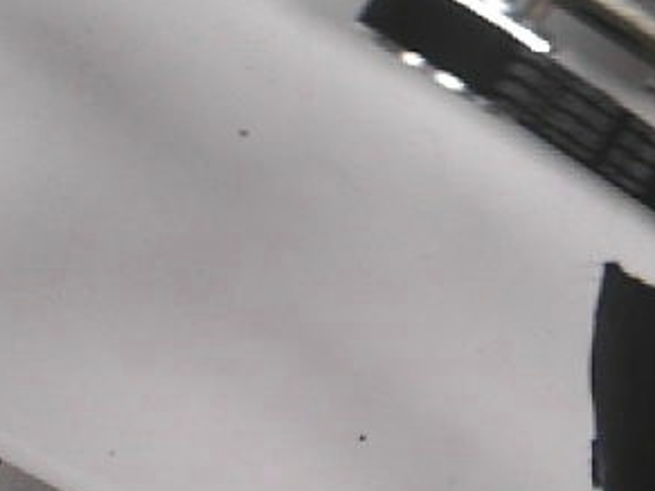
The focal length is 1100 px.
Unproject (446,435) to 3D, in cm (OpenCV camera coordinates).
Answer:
(2.6, 4.1, 25.0)

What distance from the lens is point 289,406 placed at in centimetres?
24.2

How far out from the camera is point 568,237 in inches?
9.48

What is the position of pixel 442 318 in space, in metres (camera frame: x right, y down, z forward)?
(0.024, 0.015, 0.242)

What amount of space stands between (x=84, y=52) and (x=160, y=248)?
4.3 centimetres

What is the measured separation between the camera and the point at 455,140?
0.230 meters

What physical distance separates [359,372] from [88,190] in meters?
0.070

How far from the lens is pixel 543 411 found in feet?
0.827

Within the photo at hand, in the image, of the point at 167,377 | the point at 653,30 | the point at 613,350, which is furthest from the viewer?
the point at 167,377

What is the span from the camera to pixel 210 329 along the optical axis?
234mm

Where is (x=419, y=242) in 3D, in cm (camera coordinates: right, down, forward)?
(1.9, -0.1, 23.6)

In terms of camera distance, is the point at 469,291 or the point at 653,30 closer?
the point at 653,30

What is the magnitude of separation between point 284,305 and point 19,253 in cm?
5.6

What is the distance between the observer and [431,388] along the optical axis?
246 millimetres

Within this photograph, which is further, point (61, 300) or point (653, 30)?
point (61, 300)

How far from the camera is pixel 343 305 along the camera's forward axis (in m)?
0.237

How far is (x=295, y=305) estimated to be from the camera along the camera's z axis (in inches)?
9.26

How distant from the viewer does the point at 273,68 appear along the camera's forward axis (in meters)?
0.220

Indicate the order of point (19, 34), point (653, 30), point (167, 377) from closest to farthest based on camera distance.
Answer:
point (653, 30) → point (19, 34) → point (167, 377)

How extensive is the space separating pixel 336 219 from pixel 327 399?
40 mm

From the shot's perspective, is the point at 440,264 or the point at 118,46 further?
the point at 440,264

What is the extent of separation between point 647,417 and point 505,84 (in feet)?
0.191
